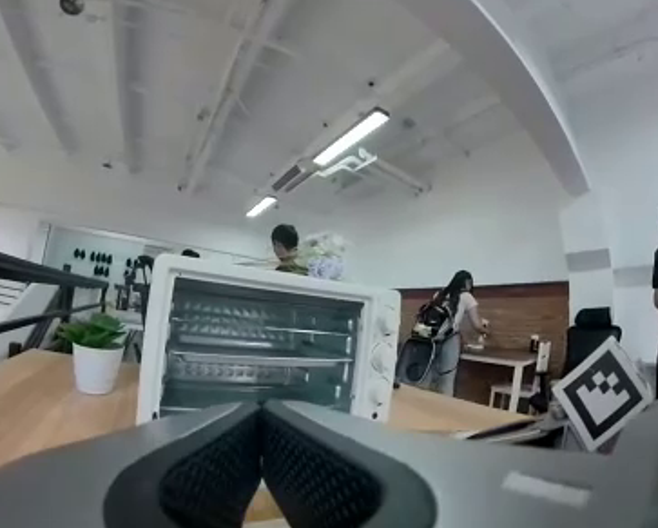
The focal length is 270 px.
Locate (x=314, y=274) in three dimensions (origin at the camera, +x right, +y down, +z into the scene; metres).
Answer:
(-0.024, 0.018, 0.455)

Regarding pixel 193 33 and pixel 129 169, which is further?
pixel 129 169

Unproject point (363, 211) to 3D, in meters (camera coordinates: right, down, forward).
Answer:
(0.648, -0.970, 5.125)

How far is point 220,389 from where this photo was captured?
377mm

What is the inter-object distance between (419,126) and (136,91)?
12.475 feet

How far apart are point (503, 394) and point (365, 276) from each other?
110.51 inches

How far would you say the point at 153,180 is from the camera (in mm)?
5038

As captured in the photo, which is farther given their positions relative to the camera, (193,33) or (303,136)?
(303,136)

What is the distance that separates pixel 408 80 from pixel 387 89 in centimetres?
27.9

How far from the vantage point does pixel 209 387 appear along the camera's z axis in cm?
36.8

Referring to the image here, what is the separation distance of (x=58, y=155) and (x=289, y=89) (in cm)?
513.3

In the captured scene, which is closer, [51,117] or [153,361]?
[153,361]

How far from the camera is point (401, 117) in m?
2.791

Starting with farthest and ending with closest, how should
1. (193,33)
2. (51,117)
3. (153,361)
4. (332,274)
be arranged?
(51,117)
(193,33)
(332,274)
(153,361)

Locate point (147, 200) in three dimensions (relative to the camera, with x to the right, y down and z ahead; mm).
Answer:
(-3845, -1430, 4981)

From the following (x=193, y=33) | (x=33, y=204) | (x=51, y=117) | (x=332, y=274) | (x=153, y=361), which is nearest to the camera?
(x=153, y=361)

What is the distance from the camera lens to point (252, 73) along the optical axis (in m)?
2.818

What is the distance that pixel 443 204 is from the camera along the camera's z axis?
378.8 cm

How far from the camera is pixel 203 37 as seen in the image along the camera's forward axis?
2268mm

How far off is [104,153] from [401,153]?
18.768 feet

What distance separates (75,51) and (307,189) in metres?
4.476

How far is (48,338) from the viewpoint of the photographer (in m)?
3.106

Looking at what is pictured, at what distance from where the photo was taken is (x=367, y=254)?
4.858 metres
